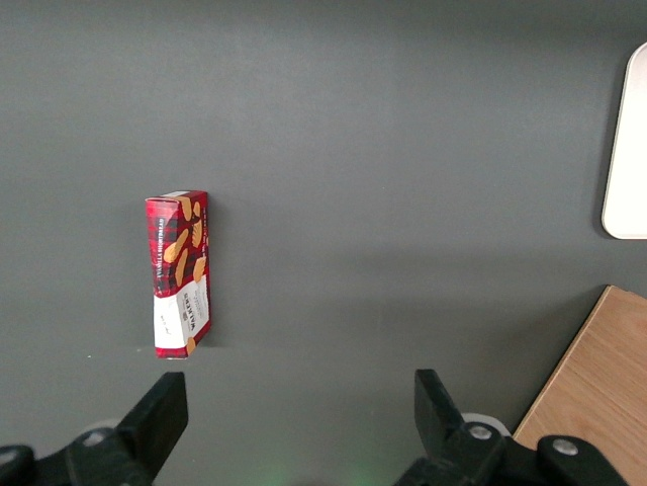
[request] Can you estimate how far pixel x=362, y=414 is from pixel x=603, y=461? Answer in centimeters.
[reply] 58.0 cm
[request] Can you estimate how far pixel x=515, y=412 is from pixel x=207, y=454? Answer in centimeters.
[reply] 50.5 cm
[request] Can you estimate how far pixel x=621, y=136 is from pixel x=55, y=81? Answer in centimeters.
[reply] 76.0 cm
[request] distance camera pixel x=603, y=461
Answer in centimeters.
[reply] 8.8 cm
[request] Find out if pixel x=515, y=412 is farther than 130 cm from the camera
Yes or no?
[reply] no
